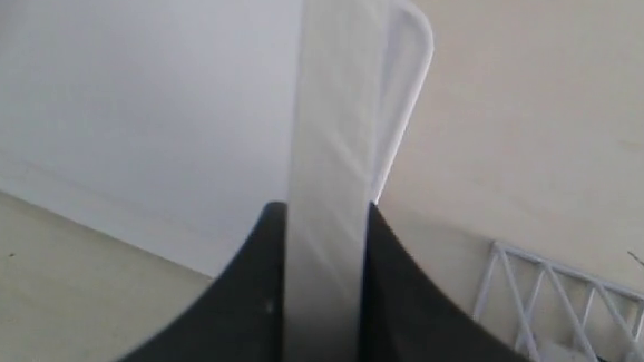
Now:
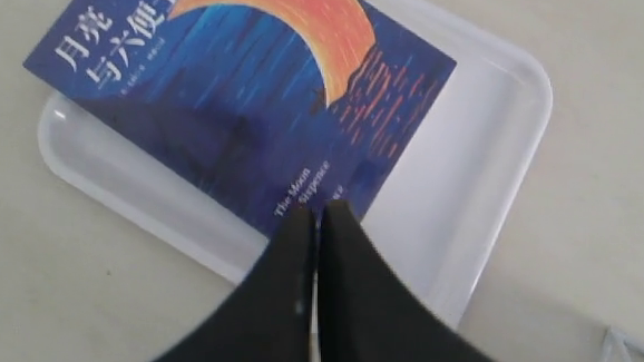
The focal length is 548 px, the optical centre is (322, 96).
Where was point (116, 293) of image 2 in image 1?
[22, 273]
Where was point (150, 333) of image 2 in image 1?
[62, 307]
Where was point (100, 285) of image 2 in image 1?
[5, 268]
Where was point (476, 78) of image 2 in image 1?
hidden
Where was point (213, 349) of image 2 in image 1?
on the gripper
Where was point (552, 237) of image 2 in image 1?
[438, 166]
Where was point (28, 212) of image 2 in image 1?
out of view
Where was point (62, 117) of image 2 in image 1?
out of view
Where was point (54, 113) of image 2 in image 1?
out of view
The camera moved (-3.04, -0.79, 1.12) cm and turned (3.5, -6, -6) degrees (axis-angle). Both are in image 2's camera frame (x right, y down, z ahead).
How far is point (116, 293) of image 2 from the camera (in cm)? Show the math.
Match in image 1: (22, 273)
Lens distortion: small
Corrected for the turn = (22, 273) rotated by (-3.5, 6, 6) degrees = (70, 272)
Shift in x = 70 - 116 = -46 px
Pixels from centre = 70 - 322 = -252 px
Depth = (focal length × move right - pixels from centre × move ahead) / shift = (548 × (-3.04) - (-252) × 1.12) / (-46) = (-1665.92 - (-282.24)) / (-46) = -1383.68 / (-46) = 30.1 cm
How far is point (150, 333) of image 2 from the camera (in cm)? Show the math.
Match in image 1: (62, 307)
Lens distortion: small
Corrected for the turn = (62, 307) rotated by (-3.5, 6, 6) degrees = (102, 311)
Shift in x = 102 - 150 = -48 px
Pixels from centre = 102 - 322 = -220 px
Depth = (focal length × move right - pixels from centre × move ahead) / shift = (548 × (-3.04) - (-220) × 1.12) / (-48) = (-1665.92 - (-246.4)) / (-48) = -1419.52 / (-48) = 29.6 cm
